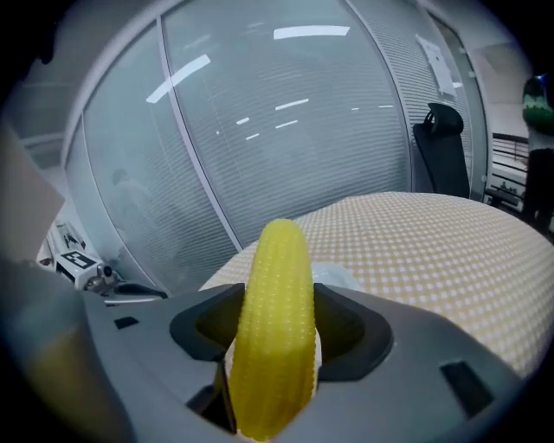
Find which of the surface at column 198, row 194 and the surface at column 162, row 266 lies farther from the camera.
surface at column 162, row 266
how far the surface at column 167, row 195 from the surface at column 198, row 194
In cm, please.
20.9
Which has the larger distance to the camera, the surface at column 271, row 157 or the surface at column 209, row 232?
surface at column 209, row 232
